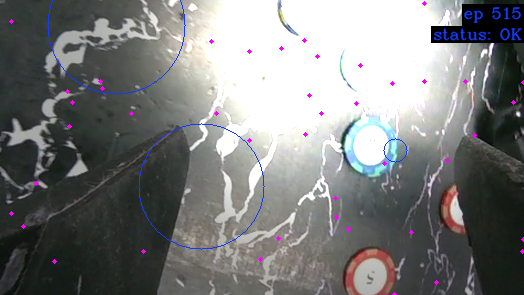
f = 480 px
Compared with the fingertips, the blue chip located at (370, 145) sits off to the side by 3.4 centimetres right.
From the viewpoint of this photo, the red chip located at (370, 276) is 34.0 centimetres away.
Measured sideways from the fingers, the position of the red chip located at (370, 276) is 3.5 centimetres right.
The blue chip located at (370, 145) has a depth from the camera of 33.6 centimetres.
